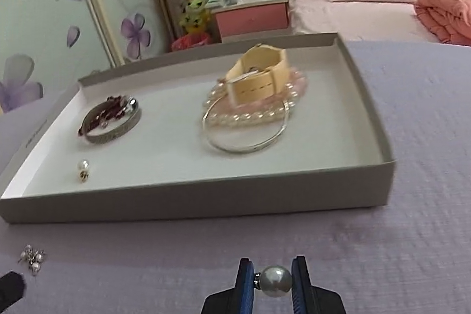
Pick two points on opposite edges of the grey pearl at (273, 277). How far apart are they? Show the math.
True size ≈ 1.3 cm
Edge pixels: (273, 265), (273, 297)
Size in the image = 297 - 265 = 32 px
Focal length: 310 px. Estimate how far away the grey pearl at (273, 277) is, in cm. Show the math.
Depth = focal length × true size / size in the image = 310 × 1.3 / 32 = 12.6 cm
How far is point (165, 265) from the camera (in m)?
0.167
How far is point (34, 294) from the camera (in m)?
0.158
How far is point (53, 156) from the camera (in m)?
0.266
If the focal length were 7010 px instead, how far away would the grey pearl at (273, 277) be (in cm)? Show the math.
Depth = focal length × true size / size in the image = 7010 × 1.3 / 32 = 284.8 cm
